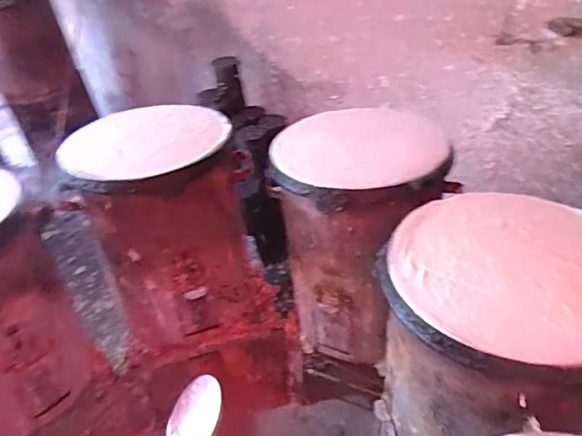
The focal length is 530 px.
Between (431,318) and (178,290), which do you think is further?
(178,290)

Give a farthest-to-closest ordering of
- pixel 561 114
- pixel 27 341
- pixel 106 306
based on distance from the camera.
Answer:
pixel 106 306 > pixel 561 114 > pixel 27 341

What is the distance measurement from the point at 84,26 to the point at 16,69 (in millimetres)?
432

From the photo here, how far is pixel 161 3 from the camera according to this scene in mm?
2157

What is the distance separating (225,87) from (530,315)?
4.700 ft

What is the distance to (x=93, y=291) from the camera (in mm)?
1968

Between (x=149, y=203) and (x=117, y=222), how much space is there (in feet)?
0.341

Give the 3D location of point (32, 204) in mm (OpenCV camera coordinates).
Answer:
(-573, -30, 1192)

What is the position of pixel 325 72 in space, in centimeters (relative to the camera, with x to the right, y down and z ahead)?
(11.6, -49.5, 178.6)

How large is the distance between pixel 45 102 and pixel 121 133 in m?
1.187

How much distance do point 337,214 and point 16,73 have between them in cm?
175.6

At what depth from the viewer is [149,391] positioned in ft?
5.222

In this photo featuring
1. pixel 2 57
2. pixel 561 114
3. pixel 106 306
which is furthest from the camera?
pixel 2 57

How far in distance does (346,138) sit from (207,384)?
77.3 centimetres

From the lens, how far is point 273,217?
1.903 metres

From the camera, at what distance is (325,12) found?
5.446 feet

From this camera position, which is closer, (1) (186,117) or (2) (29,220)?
(2) (29,220)

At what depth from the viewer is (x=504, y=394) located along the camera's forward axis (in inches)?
27.13

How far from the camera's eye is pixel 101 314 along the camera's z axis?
1939 mm

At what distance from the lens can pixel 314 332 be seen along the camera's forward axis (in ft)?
4.246

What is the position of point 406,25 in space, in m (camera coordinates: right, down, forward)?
(0.336, -0.561, 1.521)

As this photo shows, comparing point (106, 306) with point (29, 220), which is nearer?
point (29, 220)

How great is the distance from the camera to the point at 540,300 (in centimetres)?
69.8
